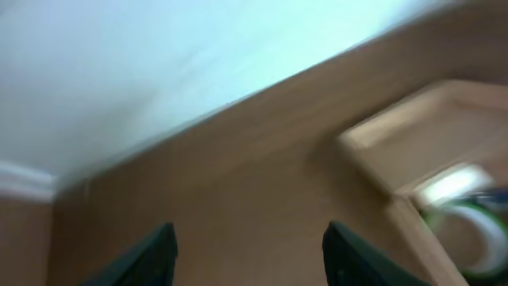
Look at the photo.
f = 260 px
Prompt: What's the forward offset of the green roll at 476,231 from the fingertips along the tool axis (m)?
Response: 0.173 metres

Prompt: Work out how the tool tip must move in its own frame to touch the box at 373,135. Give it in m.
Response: 0.212 metres right / 0.117 metres down / 0.349 metres forward

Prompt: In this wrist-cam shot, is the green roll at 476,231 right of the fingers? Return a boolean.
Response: true

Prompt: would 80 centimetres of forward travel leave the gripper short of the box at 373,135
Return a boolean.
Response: false

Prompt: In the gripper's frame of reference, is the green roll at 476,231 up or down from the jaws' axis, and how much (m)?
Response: 0.172 metres down

